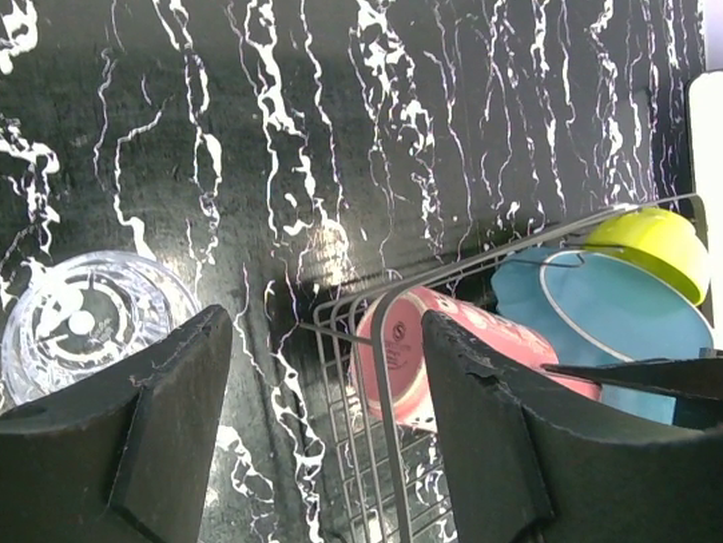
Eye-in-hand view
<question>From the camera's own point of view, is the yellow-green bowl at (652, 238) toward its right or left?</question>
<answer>Right</answer>
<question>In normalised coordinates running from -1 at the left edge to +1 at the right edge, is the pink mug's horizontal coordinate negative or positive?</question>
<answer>Positive</answer>
